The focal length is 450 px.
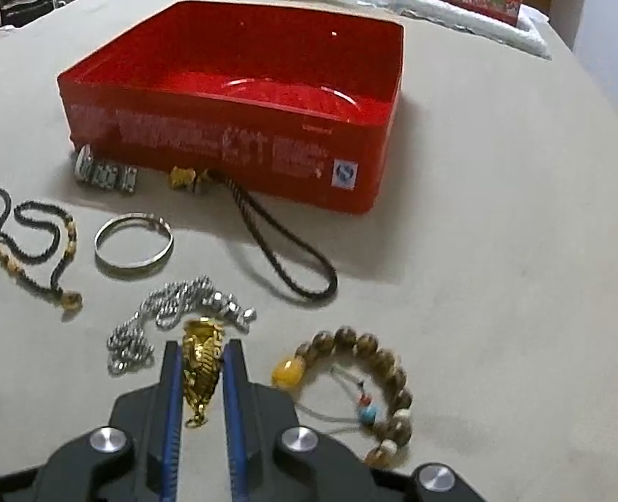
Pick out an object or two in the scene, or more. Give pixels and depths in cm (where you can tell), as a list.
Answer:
- silver bangle (134,244)
- watch (108,173): 29.0 cm
- wooden bead bracelet (361,389)
- black cord (285,251)
- silver chain (172,317)
- black bead necklace (12,244)

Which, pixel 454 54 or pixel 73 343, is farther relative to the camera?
pixel 454 54

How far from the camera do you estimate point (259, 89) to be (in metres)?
0.412

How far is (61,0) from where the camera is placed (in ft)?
6.272

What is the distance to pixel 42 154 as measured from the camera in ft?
1.043

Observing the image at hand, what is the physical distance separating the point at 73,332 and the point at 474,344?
218mm

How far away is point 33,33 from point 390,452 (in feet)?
2.414

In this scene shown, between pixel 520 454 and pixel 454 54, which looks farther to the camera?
pixel 454 54

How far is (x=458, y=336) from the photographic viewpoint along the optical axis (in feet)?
0.776

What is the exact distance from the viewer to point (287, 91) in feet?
1.360

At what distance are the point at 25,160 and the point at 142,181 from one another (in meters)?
0.117

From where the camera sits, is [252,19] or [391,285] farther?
[252,19]

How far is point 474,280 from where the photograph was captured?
267 mm

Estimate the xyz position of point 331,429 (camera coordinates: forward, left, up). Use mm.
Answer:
(193, -13, -81)

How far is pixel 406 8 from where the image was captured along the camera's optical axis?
2.192 ft

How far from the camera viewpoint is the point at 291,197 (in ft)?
0.983

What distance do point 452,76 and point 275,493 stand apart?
0.524 m

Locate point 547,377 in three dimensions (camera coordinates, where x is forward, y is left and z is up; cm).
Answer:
(22.3, -14.1, -7.0)
